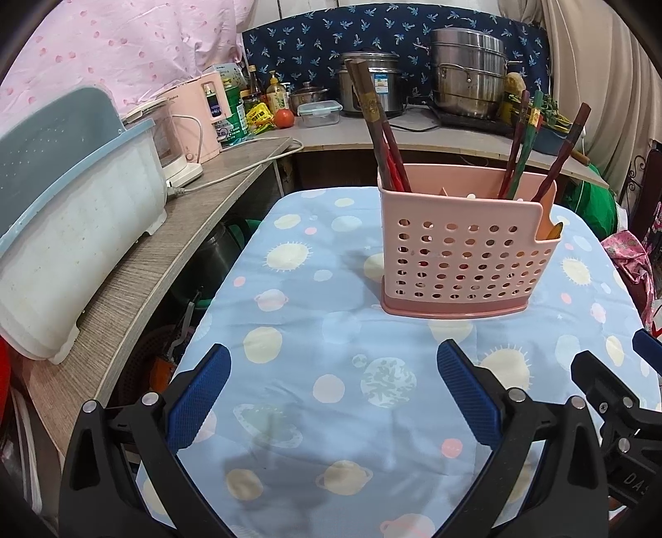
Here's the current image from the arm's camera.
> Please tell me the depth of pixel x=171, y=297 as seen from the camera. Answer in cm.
Estimated at 57.1 centimetres.
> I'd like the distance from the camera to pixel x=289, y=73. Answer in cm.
Depth: 95.0 centimetres.
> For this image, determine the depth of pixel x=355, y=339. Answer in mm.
Depth: 255 millimetres.
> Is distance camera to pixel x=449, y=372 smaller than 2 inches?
no
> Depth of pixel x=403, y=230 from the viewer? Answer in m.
Close to 0.197 metres.
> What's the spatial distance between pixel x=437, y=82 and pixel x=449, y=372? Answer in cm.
Looks like 93.1 centimetres.
